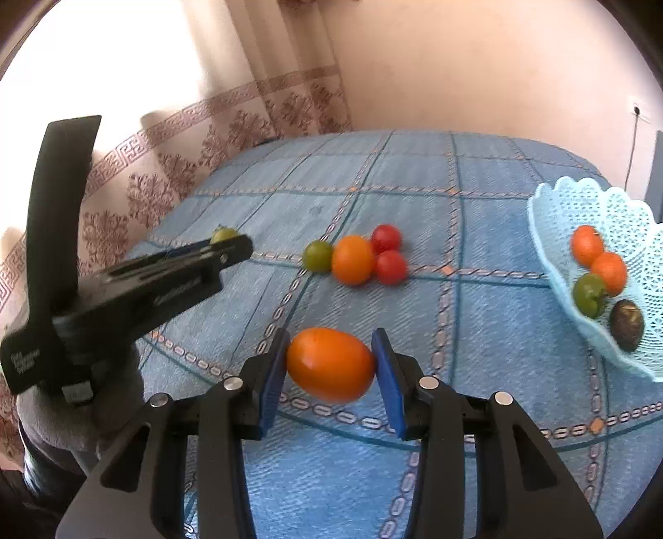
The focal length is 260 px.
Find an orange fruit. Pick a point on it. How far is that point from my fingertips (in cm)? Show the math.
Where the fingertips would meet: at (331, 342), depth: about 12.9 cm
Orange fruit: at (330, 365), depth: about 9.7 cm
Forward = object depth - fingertip depth = 9.7 - 12.9 = -3.2 cm
Right of the fingertips: about 0.0 cm
Down from the fingertips: about 0.1 cm
Distance = sqrt(forward^2 + right^2 + down^2) = sqrt((-3.2)^2 + 0.0^2 + 0.1^2) = 3.2 cm
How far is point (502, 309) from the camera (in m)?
0.155
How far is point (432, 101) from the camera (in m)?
0.846
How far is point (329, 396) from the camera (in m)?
0.099
